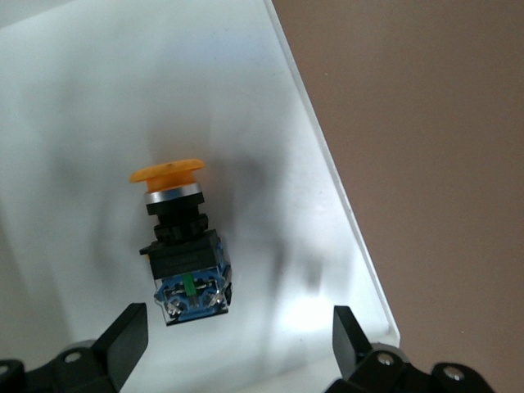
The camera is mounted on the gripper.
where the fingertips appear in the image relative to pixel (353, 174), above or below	below
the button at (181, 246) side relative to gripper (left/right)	left
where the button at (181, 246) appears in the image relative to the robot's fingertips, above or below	above
